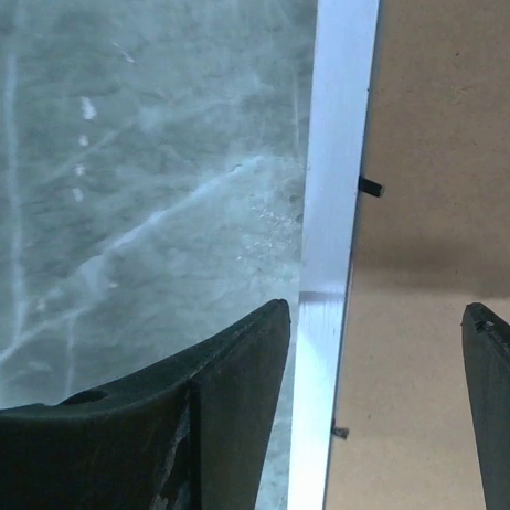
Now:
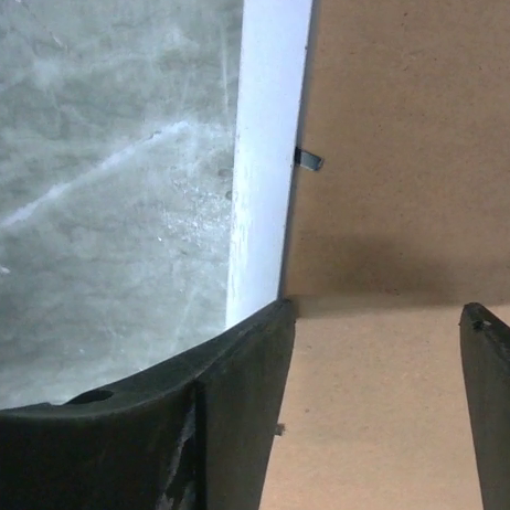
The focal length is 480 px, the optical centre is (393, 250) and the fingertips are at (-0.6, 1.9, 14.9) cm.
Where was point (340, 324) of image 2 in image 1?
[400, 335]
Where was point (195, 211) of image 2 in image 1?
[270, 233]
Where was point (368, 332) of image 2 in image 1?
[425, 342]
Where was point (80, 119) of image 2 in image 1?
[175, 156]
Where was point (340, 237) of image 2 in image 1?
[400, 257]
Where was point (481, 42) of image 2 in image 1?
out of view
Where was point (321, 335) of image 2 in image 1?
[382, 346]
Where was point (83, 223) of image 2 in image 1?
[176, 244]
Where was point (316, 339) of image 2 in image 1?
[377, 350]
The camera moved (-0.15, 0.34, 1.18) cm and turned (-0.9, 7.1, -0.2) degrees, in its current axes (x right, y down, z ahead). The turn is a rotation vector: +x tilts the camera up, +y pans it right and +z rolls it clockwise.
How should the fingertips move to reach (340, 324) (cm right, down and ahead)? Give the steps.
In image 1: (400, 335)
Lens distortion: small
With the camera's turn undone = (400, 335) rotated by (0.9, -7.1, 0.2) degrees = (340, 328)
Disparity in y = 328 - 324 = 4 px, too small to triangulate
Depth by eye ≈ 15.9 cm
Right of the camera = (x - centre x) * depth / focal length = (340 - 393) * 15.9 / 480 = -1.8 cm
Down from the camera = (y - centre y) * depth / focal length = (324 - 250) * 15.9 / 480 = 2.5 cm
From the fingertips = (right, down, depth) - fingertips = (-1.8, 2.5, 15.9) - (-0.6, 1.9, 14.9) = (-1.2, 0.6, 1.0) cm
Would the fingertips close on that exact spot? maybe
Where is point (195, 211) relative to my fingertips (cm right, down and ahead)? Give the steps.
In image 1: (270, 233)
Lens distortion: small
With the camera's turn undone = (270, 233) rotated by (0.9, -7.1, 0.2) degrees = (204, 224)
Disparity in y = 224 - 211 = 13 px
Pixels from centre = 224 - 250 = -26 px
Depth = (focal length * move down - pixels from centre * move ahead) / disparity = (480 * 0.34 - (-26) * 1.18) / 13 = (163.2 - (-30.68)) / 13 = 193.88 / 13 = 14.9 cm
Right of the camera = (x - centre x) * depth / focal length = (195 - 393) * 14.9 / 480 = -6.1 cm
Down from the camera = (y - centre y) * depth / focal length = (211 - 250) * 14.9 / 480 = -1.2 cm
From the fingertips = (right, down, depth) - fingertips = (-6.1, -1.2, 14.9) - (-0.6, 1.9, 14.9) = (-5.5, -3.1, 0.0) cm
Would the fingertips close on that exact spot? no
